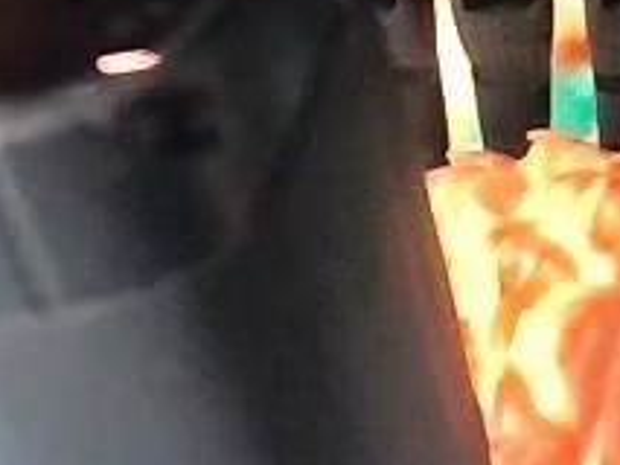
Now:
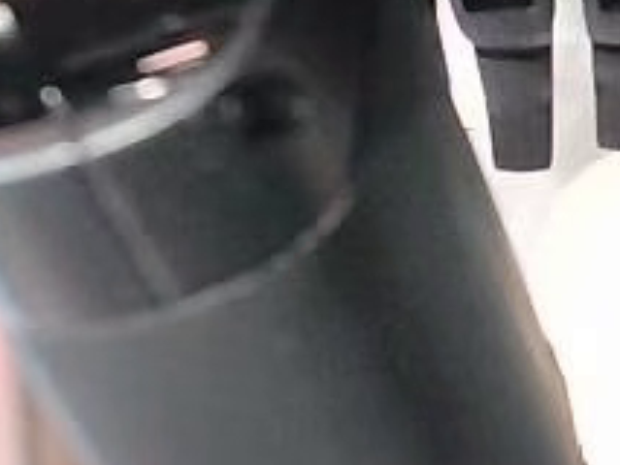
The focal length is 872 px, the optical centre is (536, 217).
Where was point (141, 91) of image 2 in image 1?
moved
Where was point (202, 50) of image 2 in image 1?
moved
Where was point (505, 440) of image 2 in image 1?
on the gripper
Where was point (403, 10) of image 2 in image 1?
on the gripper
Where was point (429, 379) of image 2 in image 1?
on the gripper
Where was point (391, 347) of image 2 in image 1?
on the gripper
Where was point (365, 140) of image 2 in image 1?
on the gripper
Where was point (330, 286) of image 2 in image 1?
on the gripper
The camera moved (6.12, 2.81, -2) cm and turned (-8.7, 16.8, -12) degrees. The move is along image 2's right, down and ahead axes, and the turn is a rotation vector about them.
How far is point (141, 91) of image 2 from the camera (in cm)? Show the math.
In image 1: it moved, so can't triangulate
Estimated depth: about 5.4 cm
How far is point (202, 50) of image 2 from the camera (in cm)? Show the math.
In image 1: it moved, so can't triangulate
Estimated depth: about 5.6 cm
